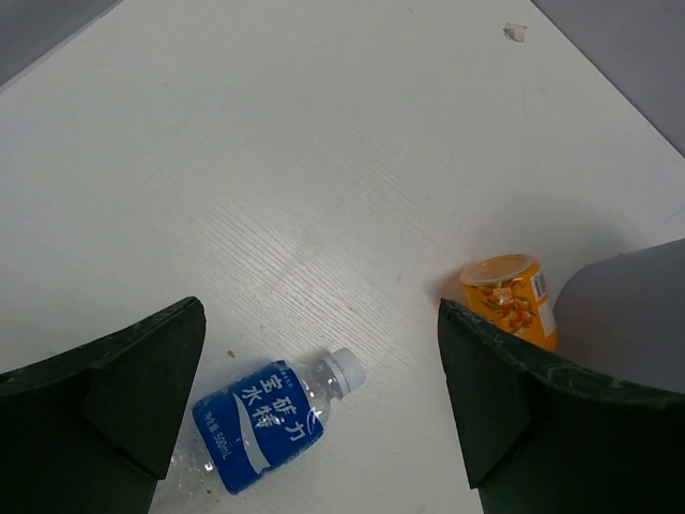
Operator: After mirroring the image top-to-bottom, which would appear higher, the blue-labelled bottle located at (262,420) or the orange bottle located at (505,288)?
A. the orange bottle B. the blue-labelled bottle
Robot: B
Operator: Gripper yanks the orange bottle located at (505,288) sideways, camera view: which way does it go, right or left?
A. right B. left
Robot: B
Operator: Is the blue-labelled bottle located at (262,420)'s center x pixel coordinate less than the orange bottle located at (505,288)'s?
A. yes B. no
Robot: A
